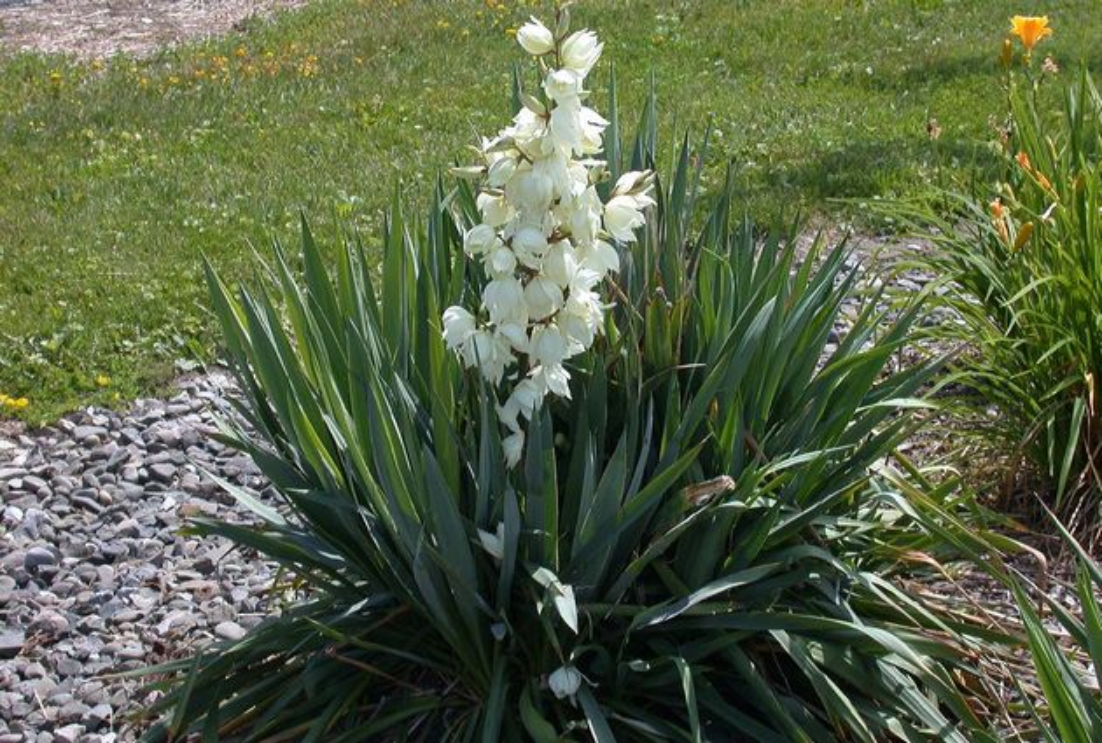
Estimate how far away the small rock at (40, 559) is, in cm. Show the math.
Opposite edges: (23, 559), (57, 559)
True size: about 10.5 cm
Apparent size = 57 - 23 = 34 px
Focal length: about 1520 px
Depth = focal length * true size / apparent size = 1520 * 10.5 / 34 = 469.4 cm
